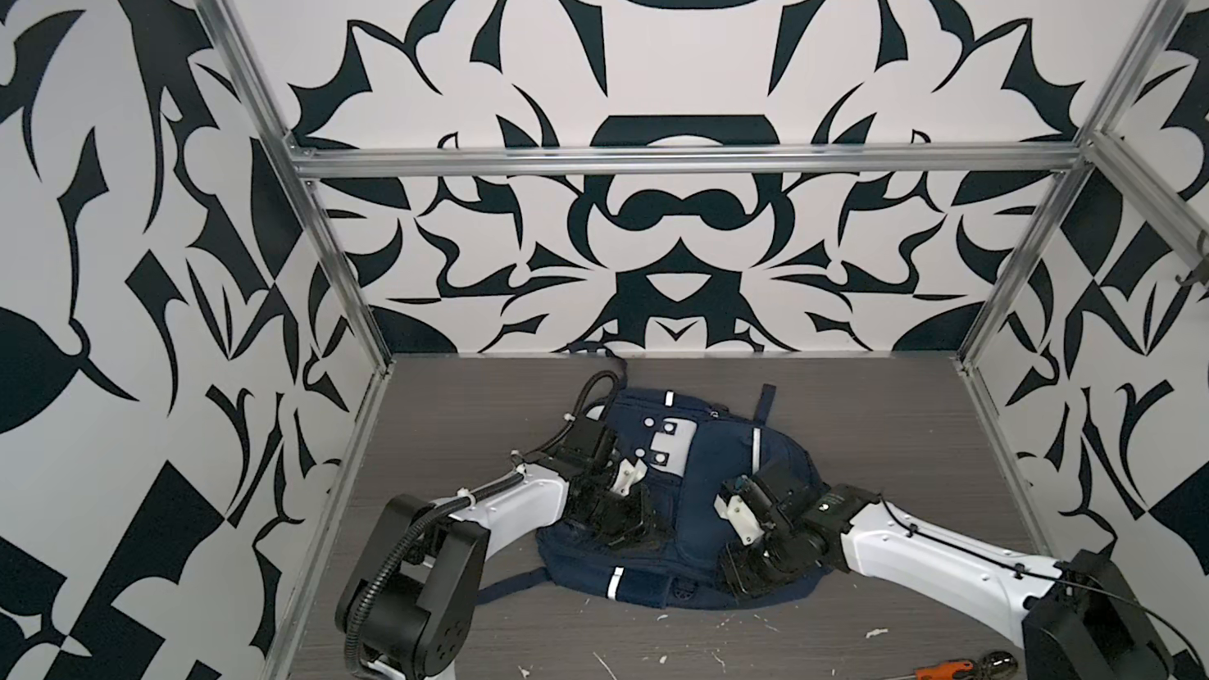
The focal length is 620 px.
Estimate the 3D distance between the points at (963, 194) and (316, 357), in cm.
112.6
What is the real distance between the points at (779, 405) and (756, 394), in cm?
4.9
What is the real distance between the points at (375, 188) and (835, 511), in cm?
87.7
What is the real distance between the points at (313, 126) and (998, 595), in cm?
107.1
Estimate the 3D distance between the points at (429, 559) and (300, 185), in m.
0.74
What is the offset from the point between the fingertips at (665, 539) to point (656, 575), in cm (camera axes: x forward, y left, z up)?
-1.3, 1.2, -5.0
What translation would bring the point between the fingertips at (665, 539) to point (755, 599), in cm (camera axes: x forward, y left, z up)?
-3.9, -12.6, -7.7
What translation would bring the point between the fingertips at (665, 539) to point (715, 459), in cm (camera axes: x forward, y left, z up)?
6.6, -8.2, 11.4
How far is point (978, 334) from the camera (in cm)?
122.3
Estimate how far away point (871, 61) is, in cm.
86.7
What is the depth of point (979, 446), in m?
1.12
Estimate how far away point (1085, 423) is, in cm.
96.3
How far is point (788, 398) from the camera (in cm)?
121.5
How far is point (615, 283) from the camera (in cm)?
116.6
